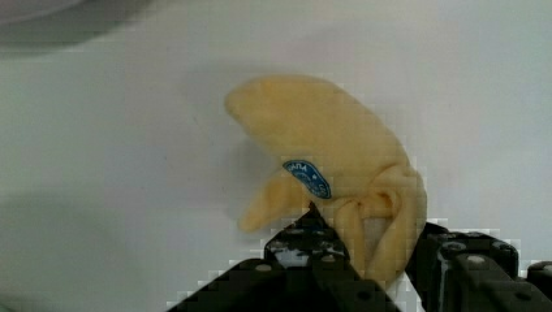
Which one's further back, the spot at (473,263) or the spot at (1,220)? The spot at (1,220) is the more distant one.
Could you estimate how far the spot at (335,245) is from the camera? 0.126 m.
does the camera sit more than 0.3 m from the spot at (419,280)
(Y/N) N
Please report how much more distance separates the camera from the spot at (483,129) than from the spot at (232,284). 0.099 m behind.
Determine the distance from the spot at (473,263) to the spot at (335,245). Close to 0.039 m.
